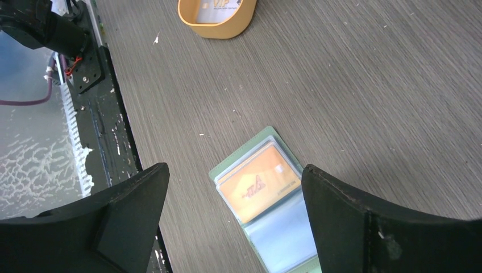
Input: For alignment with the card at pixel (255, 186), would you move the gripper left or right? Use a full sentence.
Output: In this image, the card at pixel (255, 186) sits on the gripper's right.
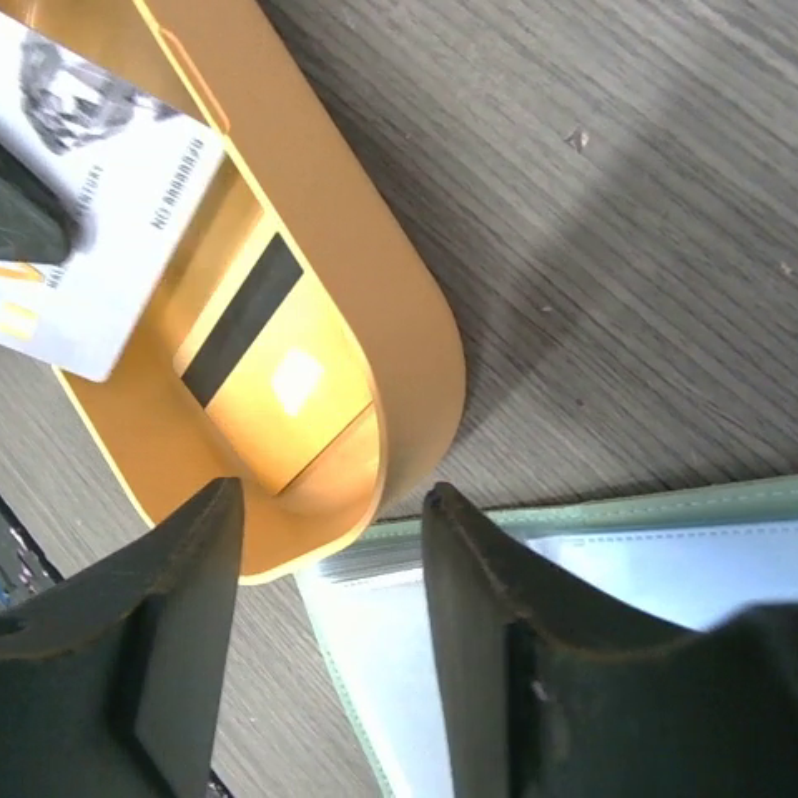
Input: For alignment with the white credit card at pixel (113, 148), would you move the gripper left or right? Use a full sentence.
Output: In this image, the white credit card at pixel (113, 148) sits on the gripper's left.
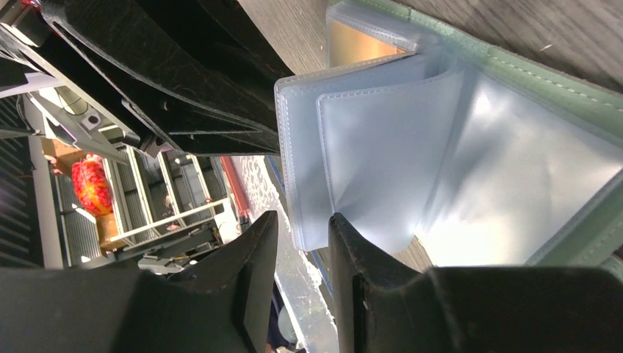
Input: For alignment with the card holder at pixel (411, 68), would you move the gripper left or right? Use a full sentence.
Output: In this image, the card holder at pixel (411, 68) sits on the gripper's right.
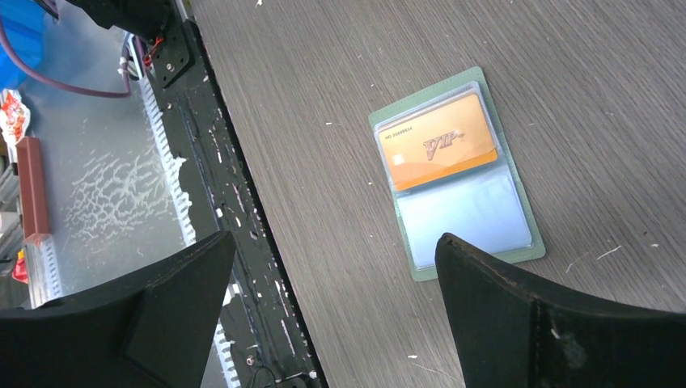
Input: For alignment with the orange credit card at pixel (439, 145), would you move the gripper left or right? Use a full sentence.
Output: In this image, the orange credit card at pixel (439, 145) sits on the gripper's right.
